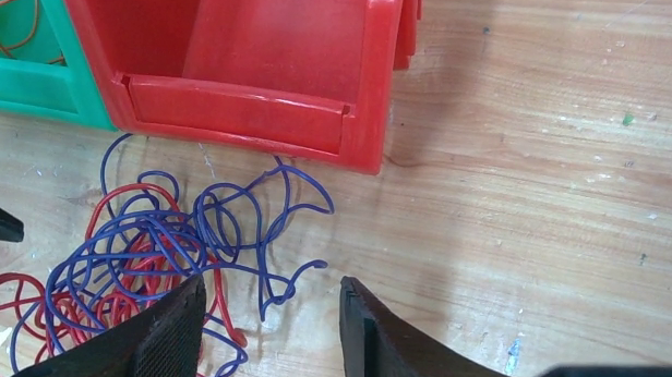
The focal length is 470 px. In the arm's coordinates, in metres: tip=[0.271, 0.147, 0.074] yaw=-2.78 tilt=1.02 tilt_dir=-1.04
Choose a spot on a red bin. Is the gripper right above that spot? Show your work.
Red bin: pixel (243, 56)
Spot straight below the gripper: (316, 288)
Offset right in the picture ~ -0.034 m
Offset up in the picture ~ 0.112 m
Picture right, in the arm's axes = (cos(yaw), sin(yaw)) = (cos(-2.78), sin(-2.78)) = (-0.935, -0.354)
Picture up, in the arm's axes = (-sin(yaw), cos(yaw)) = (0.354, -0.935)
Move = offset right * picture right + offset up * picture up = -0.034 * (-0.935, -0.354) + 0.112 * (0.354, -0.935) = (0.071, -0.093) m
Target = tip + move = (0.271, 0.147) + (0.071, -0.093) = (0.342, 0.054) m
Distance to move = sqrt(0.071**2 + (-0.093)**2) = 0.117 m
Lined up (within 0.02 m)? 0.117 >= 0.02, so no
